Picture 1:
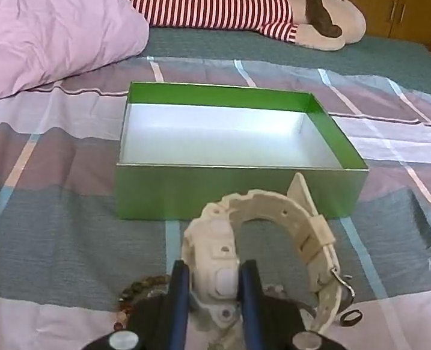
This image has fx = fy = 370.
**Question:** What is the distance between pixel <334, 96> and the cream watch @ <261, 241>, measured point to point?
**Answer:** Approx. 47.7 centimeters

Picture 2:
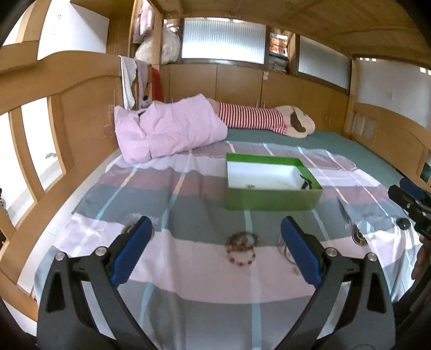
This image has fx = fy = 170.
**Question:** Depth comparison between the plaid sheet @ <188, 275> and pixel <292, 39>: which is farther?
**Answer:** Pixel <292, 39>

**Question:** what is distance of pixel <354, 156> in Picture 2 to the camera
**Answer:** Approx. 85.7 centimeters

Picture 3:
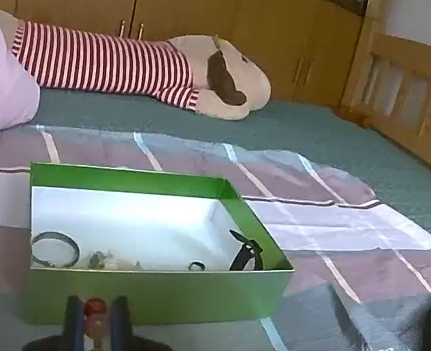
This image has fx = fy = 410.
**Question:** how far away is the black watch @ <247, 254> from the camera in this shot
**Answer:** Approx. 44.3 centimeters

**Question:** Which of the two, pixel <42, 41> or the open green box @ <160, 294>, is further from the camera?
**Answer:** Pixel <42, 41>

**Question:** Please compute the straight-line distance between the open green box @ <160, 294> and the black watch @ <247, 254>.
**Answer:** Approx. 11.2 centimeters

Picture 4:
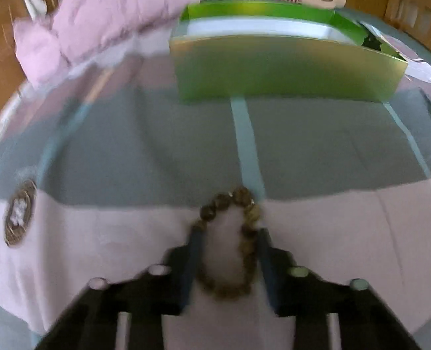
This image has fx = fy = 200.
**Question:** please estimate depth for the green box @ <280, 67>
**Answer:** Approx. 16.6 centimeters

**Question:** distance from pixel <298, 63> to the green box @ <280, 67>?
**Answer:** Approx. 1.8 centimeters

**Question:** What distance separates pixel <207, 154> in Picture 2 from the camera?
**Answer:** Approx. 70.4 centimeters

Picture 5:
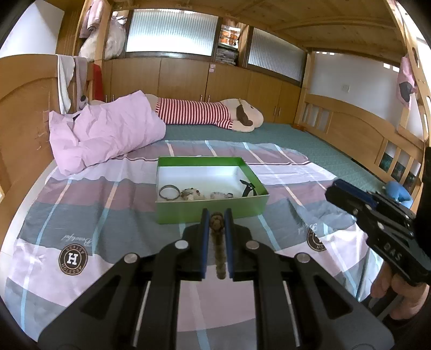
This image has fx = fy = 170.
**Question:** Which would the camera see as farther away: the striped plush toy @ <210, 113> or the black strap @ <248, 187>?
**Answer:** The striped plush toy

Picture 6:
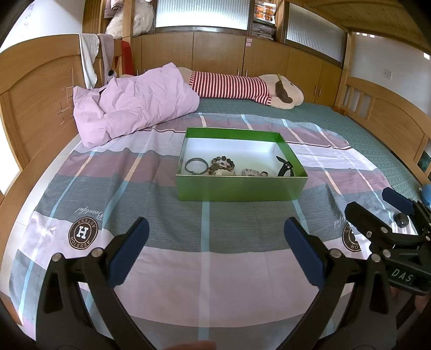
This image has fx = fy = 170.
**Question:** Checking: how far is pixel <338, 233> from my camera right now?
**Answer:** Approx. 28.3 centimeters

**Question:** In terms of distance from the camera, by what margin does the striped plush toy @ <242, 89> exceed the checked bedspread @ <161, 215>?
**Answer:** Approx. 63.1 centimeters

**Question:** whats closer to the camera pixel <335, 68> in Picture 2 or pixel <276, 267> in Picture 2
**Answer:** Pixel <276, 267> in Picture 2

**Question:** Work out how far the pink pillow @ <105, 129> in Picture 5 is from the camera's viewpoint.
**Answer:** Approx. 52.5 centimeters

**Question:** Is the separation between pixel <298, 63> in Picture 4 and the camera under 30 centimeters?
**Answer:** Yes

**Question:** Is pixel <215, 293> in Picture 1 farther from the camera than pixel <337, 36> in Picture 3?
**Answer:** No

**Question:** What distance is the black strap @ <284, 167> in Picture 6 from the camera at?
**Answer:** Approx. 34.2 centimeters

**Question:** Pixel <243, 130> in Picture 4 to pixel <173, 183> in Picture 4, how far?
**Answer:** Approx. 7.5 centimeters

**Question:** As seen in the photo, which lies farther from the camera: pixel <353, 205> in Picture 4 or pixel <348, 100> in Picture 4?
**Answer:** Pixel <348, 100> in Picture 4

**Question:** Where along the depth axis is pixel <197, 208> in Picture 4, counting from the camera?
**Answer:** Approx. 13.7 centimeters

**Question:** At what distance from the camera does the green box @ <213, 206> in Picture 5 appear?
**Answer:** Approx. 36.1 centimeters

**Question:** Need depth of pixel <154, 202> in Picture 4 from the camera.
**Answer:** Approx. 14.2 centimeters

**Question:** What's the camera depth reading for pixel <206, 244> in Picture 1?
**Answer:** Approx. 11.9 centimeters

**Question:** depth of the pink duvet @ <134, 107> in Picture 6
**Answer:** Approx. 52.5 centimeters

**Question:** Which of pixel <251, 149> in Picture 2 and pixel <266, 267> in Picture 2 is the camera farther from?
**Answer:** Pixel <251, 149> in Picture 2

